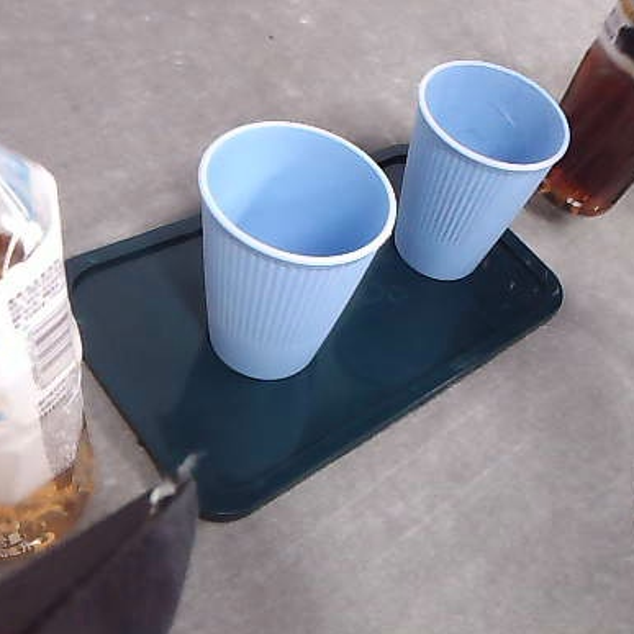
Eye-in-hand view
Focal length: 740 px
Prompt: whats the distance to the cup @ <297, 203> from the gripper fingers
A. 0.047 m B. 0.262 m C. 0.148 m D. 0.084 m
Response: B. 0.262 m

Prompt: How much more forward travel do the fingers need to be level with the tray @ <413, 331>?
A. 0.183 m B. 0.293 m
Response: B. 0.293 m

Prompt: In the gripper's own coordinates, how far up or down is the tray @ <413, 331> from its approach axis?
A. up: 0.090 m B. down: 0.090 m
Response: B. down: 0.090 m

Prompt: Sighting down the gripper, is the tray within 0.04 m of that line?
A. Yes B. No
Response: B. No

